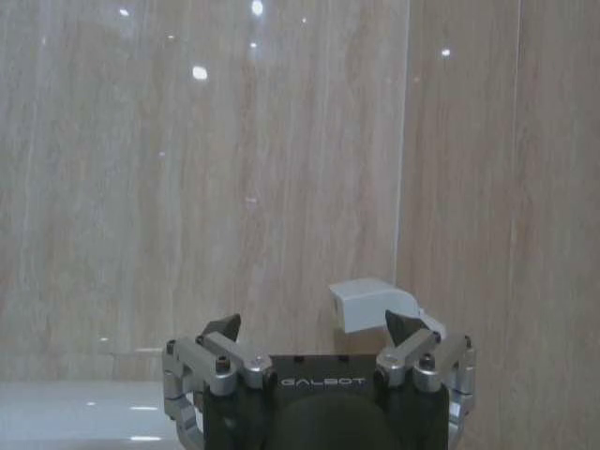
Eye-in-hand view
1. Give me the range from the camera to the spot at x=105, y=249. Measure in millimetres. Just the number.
417
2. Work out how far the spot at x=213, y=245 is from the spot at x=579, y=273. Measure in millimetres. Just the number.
422
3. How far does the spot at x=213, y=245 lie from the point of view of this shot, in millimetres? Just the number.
443
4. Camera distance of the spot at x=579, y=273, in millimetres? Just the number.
274
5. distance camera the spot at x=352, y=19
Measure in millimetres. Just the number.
524
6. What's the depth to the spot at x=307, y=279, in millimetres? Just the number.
463
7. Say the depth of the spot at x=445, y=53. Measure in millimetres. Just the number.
507
